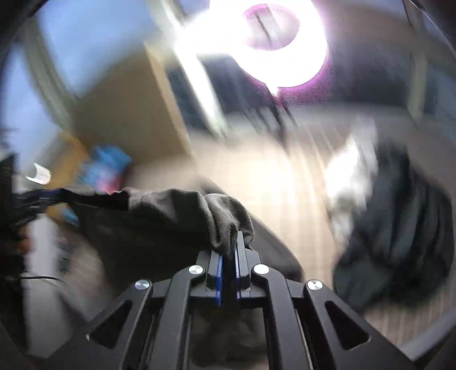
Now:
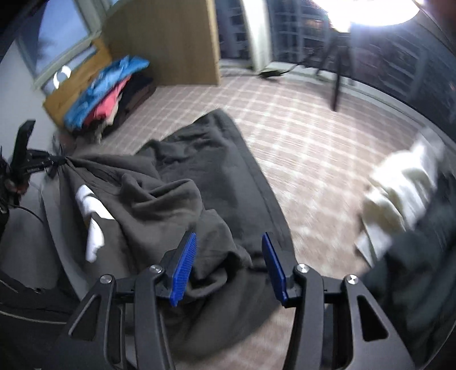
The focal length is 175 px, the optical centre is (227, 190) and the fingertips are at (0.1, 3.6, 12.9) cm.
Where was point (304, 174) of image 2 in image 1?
[278, 200]
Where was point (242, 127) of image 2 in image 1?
[219, 182]
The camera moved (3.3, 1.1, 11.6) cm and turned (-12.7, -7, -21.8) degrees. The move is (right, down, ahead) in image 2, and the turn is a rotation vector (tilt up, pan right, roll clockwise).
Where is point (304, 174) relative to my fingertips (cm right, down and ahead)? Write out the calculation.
Same point in image 1: (278, 200)
Lens distortion: small
Corrected for the turn = (278, 200) rotated by (12.7, 7, 21.8) degrees = (301, 185)
Shift in y = 185 - 174 = 11 px
Pixels from centre = 185 - 190 = -5 px
Depth = (focal length * move down - pixels from centre * move ahead) / shift = (175 * 1.1 - (-5) * 11.6) / 11 = (192.5 - (-58)) / 11 = 250.5 / 11 = 22.8 cm
Right of the camera: about 10.8 cm
Down from the camera: about -2.3 cm
From the fingertips = (right, down, depth) - fingertips = (10.8, -2.3, 22.8) - (0.1, 3.6, 12.9) = (10.7, -5.9, 9.9) cm
Would closing now pinch that exact spot? no
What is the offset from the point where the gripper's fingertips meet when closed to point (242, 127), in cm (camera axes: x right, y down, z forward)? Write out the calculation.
Same point in image 1: (219, 182)
Lens distortion: too large to triangulate
Depth: about 29.9 cm
Right of the camera: about 2.8 cm
Down from the camera: about -11.1 cm
From the fingertips = (right, down, depth) - fingertips = (2.8, -11.1, 29.9) - (0.1, 3.6, 12.9) = (2.7, -14.7, 17.0) cm
Would closing now pinch that exact spot? no
